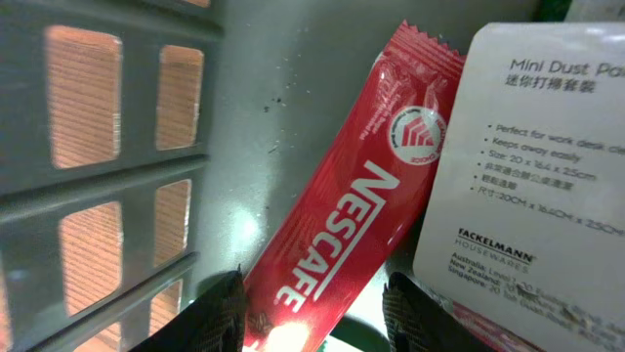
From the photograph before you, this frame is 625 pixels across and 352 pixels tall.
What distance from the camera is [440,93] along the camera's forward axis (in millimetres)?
75

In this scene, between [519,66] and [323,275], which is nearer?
[519,66]

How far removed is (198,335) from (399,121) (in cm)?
6.4

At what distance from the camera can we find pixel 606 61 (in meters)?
0.05

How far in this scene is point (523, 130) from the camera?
0.06 m

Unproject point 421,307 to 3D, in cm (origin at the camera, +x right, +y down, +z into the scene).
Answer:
(2.4, 3.0, 7.0)

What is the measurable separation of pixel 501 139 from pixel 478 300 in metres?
0.04

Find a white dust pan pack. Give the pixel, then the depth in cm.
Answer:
(527,147), 6.2 cm

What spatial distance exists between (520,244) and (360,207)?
3.5cm

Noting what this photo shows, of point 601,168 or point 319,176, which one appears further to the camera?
point 319,176

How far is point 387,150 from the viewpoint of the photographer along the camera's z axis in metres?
0.08

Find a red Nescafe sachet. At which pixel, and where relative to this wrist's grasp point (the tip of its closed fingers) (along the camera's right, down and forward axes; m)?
(361, 186), offset (0.013, -0.031, -0.015)

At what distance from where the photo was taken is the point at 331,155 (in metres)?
0.08

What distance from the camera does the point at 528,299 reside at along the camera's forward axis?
6.3 cm

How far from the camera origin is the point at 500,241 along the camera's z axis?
0.07 meters

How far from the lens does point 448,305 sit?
0.08m

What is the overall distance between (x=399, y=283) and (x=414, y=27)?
0.06 meters

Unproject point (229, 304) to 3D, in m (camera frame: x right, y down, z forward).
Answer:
(-0.021, 0.033, 0.079)
